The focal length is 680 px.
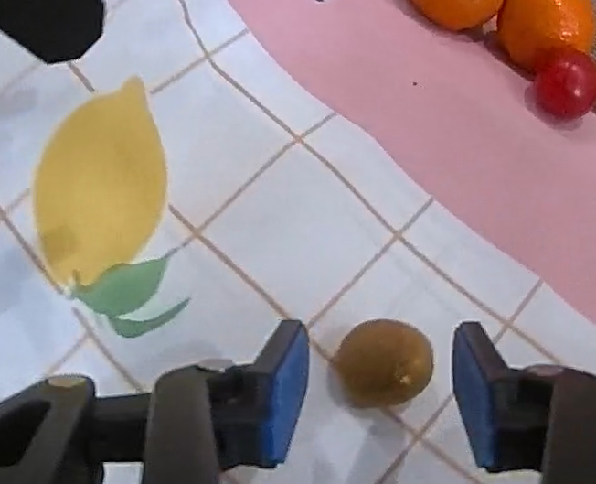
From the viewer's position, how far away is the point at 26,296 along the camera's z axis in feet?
0.66

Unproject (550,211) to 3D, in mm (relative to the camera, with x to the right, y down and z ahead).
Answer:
(98, -11, 253)

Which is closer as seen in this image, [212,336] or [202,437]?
[202,437]

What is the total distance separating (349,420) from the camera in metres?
0.20

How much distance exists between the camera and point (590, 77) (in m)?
0.26

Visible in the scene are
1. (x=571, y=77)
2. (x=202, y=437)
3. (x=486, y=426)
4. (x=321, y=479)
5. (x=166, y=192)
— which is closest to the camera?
(x=202, y=437)

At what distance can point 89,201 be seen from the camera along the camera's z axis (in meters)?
0.21

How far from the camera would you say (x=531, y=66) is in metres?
0.28

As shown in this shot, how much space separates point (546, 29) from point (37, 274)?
0.742 ft

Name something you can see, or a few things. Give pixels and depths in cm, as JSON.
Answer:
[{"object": "brown kiwi", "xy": [385, 365], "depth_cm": 19.5}]

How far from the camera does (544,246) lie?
24.5cm

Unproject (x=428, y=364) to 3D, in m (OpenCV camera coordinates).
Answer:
(0.038, 0.037, 0.198)

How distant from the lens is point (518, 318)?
22.9 cm

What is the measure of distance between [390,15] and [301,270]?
0.425ft

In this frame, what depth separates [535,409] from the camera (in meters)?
0.10

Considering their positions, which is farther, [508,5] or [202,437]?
[508,5]

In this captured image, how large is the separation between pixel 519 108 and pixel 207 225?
0.14 m

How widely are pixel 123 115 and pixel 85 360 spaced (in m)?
0.08
